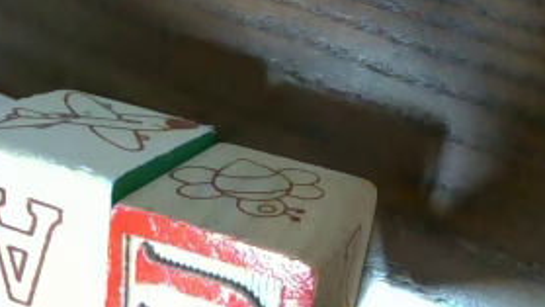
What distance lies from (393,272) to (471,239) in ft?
0.05

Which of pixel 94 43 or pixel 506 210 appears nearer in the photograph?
pixel 506 210

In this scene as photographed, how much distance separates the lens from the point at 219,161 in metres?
0.10

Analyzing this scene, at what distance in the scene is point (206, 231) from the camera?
8.1 cm

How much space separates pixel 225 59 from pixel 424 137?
0.04 m

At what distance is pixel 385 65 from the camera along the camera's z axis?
0.317 feet

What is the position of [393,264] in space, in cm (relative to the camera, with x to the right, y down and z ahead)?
(2.1, 1.9, 10.6)

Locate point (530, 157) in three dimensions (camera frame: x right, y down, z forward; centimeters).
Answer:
(3.9, 0.1, 9.2)

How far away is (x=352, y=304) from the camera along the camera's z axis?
0.345ft

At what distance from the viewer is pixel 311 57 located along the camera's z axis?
101 millimetres

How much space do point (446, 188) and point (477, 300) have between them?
0.02 m

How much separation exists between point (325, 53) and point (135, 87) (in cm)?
3.6

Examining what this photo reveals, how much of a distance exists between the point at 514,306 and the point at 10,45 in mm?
101

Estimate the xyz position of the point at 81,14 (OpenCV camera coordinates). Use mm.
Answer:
(-33, -24, 116)

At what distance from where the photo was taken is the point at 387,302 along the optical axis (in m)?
0.11

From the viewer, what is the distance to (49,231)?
91mm

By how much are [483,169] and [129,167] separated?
0.171ft

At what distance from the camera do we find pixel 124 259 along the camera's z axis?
0.284 ft

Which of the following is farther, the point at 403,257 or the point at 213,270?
the point at 403,257

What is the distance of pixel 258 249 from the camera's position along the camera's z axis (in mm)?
79
